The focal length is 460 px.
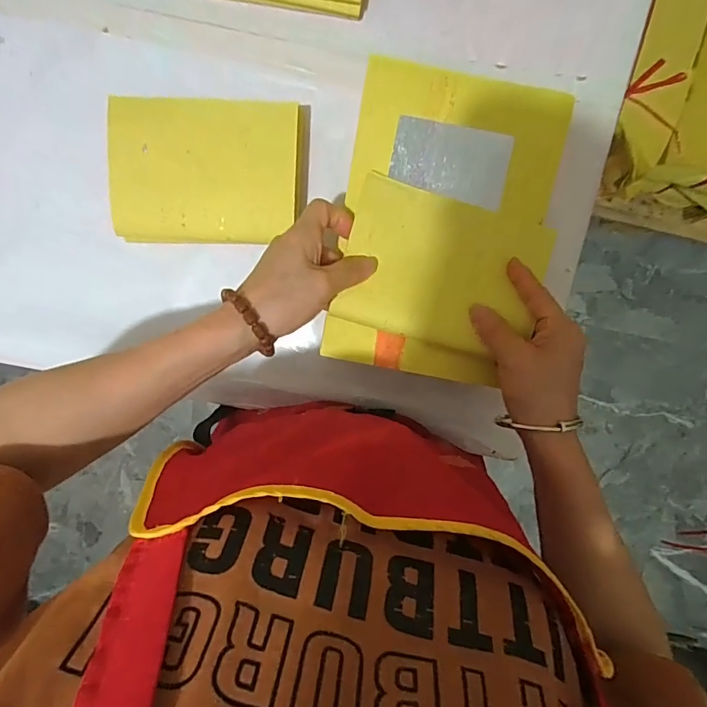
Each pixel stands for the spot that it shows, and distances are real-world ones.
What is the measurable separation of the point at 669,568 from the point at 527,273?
1584 mm

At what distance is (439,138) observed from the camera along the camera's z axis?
36.2cm

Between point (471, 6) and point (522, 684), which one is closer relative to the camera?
point (522, 684)

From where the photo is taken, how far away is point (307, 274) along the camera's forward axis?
30.6 cm

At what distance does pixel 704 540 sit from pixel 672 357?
613 millimetres

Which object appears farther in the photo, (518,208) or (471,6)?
(471,6)

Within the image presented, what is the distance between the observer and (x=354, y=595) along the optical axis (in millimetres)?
179

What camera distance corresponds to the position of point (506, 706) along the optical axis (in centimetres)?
15.6

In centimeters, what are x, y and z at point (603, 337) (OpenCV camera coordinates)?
(73.0, -4.3, 137.1)

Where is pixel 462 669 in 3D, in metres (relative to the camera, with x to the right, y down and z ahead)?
(0.040, 0.116, 0.164)

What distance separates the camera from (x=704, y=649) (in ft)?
4.908

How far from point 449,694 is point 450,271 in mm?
278

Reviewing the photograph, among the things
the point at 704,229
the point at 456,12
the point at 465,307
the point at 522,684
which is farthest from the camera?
the point at 704,229

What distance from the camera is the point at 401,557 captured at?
19.9 centimetres

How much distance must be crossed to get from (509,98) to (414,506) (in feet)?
1.024

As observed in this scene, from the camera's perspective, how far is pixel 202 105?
1.250 ft

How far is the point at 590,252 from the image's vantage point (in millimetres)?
1334

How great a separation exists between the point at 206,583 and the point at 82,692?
0.155 feet

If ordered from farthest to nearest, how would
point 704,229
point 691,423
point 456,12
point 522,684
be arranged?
point 691,423, point 704,229, point 456,12, point 522,684

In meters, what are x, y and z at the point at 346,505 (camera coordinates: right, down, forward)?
(-0.003, 0.068, 0.202)

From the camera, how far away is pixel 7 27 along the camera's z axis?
16.16 inches

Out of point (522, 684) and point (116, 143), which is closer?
point (522, 684)

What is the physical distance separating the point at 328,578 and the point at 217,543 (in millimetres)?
47
